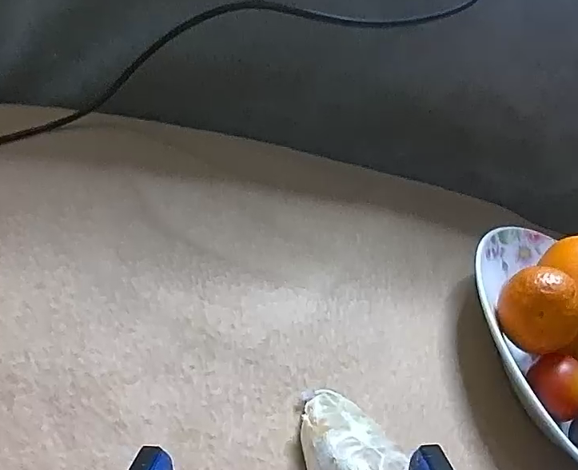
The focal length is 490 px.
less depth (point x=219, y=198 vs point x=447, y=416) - Point x=447, y=416
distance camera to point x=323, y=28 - 237 millimetres
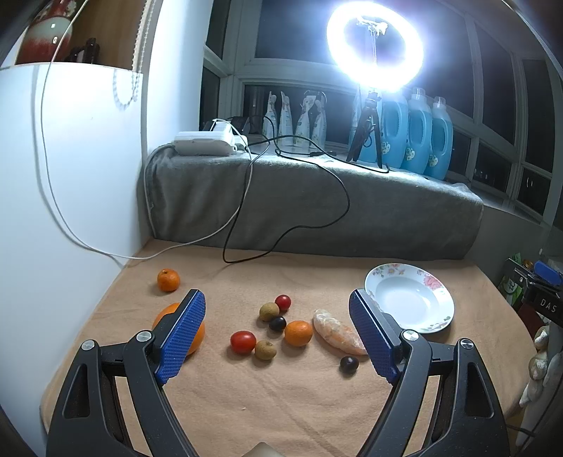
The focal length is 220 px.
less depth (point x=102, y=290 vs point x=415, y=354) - Point x=415, y=354
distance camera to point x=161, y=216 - 422 millimetres
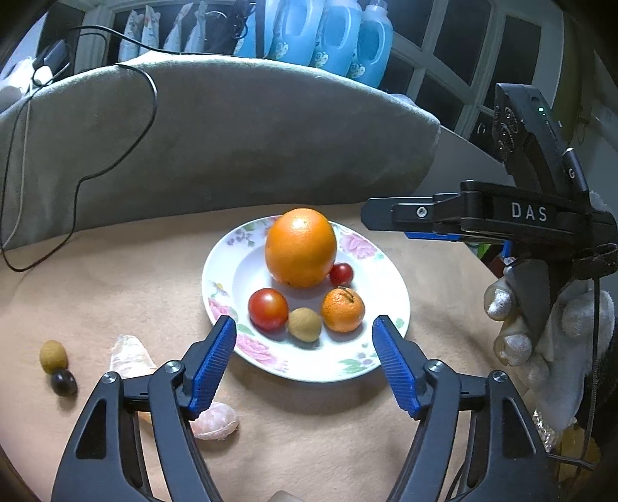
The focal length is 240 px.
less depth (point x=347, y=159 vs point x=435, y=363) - Point x=435, y=363
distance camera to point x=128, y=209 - 223 millimetres
